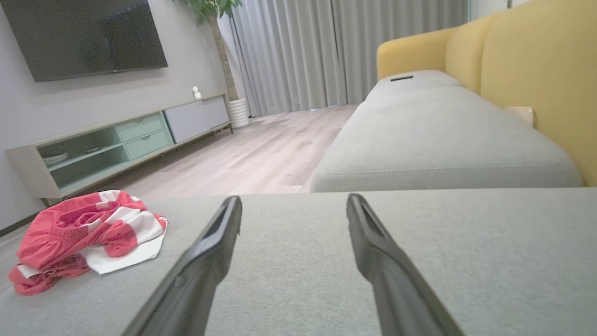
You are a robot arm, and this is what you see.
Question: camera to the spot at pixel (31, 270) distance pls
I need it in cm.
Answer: Looks like 33 cm.

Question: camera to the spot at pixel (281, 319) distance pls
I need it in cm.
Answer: Looks like 22 cm.

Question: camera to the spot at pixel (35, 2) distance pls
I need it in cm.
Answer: Looks like 168 cm.

